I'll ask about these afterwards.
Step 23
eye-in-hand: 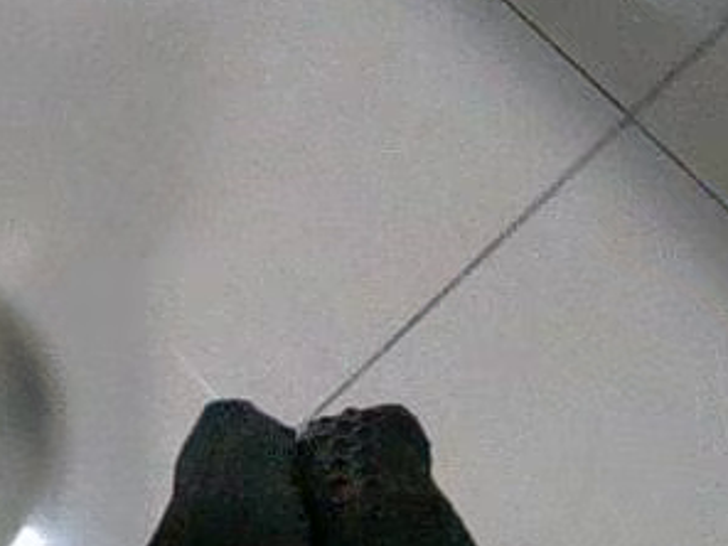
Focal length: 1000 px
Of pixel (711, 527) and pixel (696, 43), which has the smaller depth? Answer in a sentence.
Between pixel (711, 527) and pixel (696, 43), the one more in the foreground is pixel (711, 527).

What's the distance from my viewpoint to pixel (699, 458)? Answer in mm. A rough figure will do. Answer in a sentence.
Pixel (699, 458) has a depth from the camera of 650 mm.

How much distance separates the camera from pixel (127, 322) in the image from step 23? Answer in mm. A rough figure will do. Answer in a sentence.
Relative to the camera, pixel (127, 322) in the image from step 23 sits at a depth of 621 mm.

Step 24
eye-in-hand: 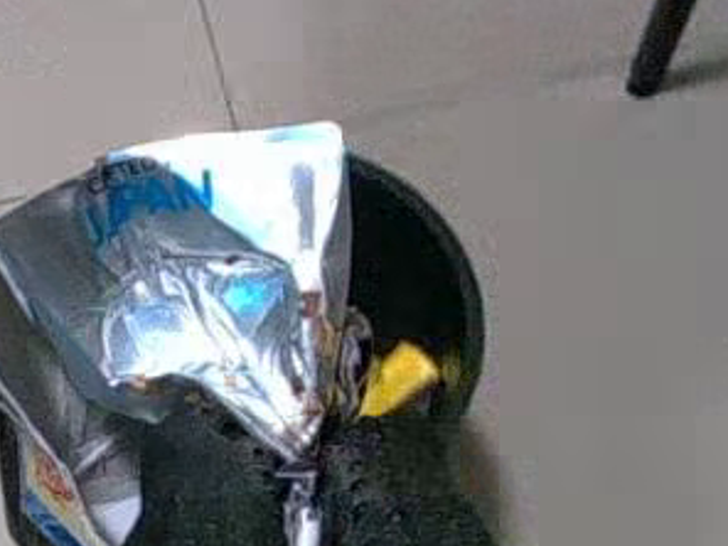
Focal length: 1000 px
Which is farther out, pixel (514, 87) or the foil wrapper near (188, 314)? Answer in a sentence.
Out of pixel (514, 87) and the foil wrapper near (188, 314), the one further from the camera is pixel (514, 87).

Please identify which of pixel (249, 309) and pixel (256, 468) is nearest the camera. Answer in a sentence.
Between pixel (249, 309) and pixel (256, 468), the one more in the foreground is pixel (256, 468).

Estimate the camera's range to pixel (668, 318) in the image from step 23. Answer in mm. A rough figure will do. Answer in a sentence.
The distance between the lens and pixel (668, 318) in the image from step 23 is 675 mm.

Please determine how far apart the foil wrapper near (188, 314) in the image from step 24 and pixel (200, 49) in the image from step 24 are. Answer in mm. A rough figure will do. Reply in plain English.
Straight-line distance, the foil wrapper near (188, 314) in the image from step 24 to pixel (200, 49) in the image from step 24: 862 mm.

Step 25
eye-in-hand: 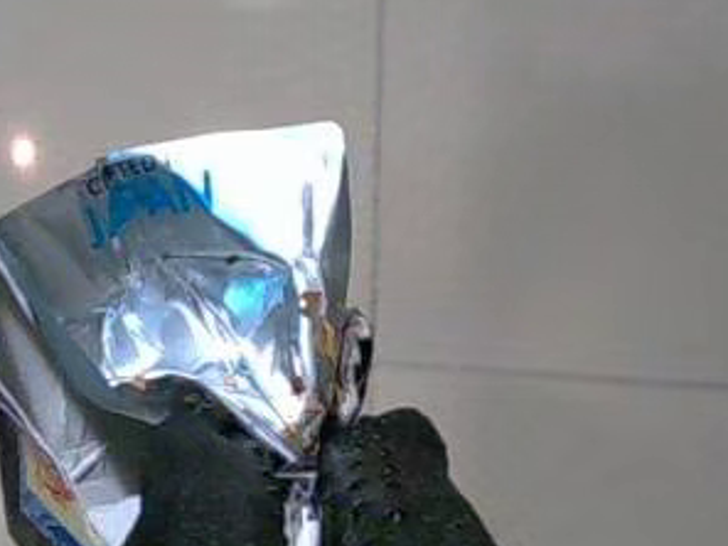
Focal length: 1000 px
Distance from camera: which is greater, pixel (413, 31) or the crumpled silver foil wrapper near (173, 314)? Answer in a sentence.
Of pixel (413, 31) and the crumpled silver foil wrapper near (173, 314), the one with the larger depth is pixel (413, 31).

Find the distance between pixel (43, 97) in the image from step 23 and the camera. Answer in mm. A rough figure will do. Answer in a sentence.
Looking through the camera, pixel (43, 97) in the image from step 23 is about 658 mm away.

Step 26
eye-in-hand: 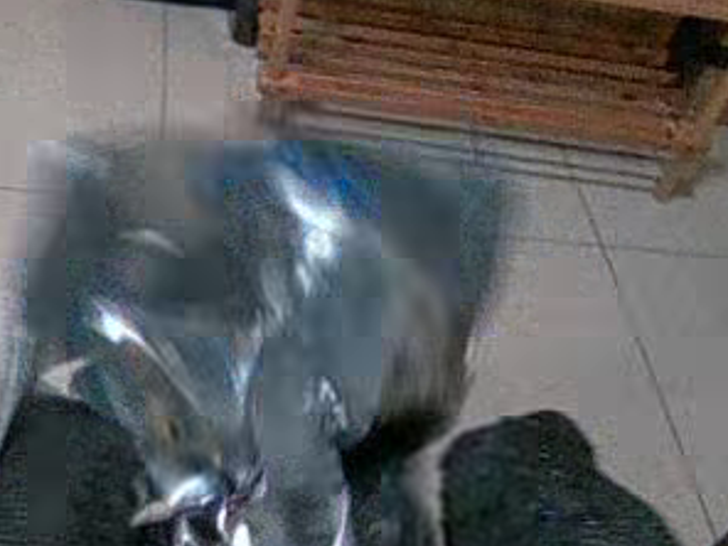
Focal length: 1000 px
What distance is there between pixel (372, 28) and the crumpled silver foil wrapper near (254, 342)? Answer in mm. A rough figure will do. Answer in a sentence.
Between pixel (372, 28) and the crumpled silver foil wrapper near (254, 342), the distance is 1176 mm.

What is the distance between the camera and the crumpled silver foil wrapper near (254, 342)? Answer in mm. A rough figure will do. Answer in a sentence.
The distance from the camera to the crumpled silver foil wrapper near (254, 342) comes out to 104 mm.

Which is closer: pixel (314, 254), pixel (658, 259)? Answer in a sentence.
For pixel (314, 254) versus pixel (658, 259), closer to the camera is pixel (314, 254).

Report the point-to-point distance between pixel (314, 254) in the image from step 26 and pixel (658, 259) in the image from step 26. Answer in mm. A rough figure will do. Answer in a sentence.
A straight line from pixel (314, 254) in the image from step 26 to pixel (658, 259) in the image from step 26 would be 1141 mm long.

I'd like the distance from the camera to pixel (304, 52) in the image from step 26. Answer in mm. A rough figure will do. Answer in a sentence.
From the lens, pixel (304, 52) in the image from step 26 is about 1192 mm away.

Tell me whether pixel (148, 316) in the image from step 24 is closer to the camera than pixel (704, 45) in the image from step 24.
Yes

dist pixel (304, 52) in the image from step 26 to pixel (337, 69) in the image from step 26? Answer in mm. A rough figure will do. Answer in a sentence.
The estimated distance from pixel (337, 69) in the image from step 26 to pixel (304, 52) in the image from step 26 is 46 mm.

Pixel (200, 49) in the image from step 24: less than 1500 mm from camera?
Yes

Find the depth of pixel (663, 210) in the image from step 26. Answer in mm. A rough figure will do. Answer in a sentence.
The distance from the camera to pixel (663, 210) in the image from step 26 is 1267 mm.

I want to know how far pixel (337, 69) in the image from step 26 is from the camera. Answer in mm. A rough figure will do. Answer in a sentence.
In camera coordinates, pixel (337, 69) in the image from step 26 has a depth of 1194 mm.

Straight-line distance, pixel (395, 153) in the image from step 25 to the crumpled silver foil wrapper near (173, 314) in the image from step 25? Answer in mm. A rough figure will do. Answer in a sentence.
Between pixel (395, 153) in the image from step 25 and the crumpled silver foil wrapper near (173, 314) in the image from step 25, the distance is 782 mm.

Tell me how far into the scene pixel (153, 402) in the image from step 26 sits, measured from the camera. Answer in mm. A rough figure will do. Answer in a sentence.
Pixel (153, 402) in the image from step 26 lies at roughly 99 mm from the camera.

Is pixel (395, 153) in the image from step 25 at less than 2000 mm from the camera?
Yes

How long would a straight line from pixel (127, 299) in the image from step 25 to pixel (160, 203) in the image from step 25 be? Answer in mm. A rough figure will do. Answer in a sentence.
distance from pixel (127, 299) in the image from step 25 to pixel (160, 203) in the image from step 25 is roughly 12 mm

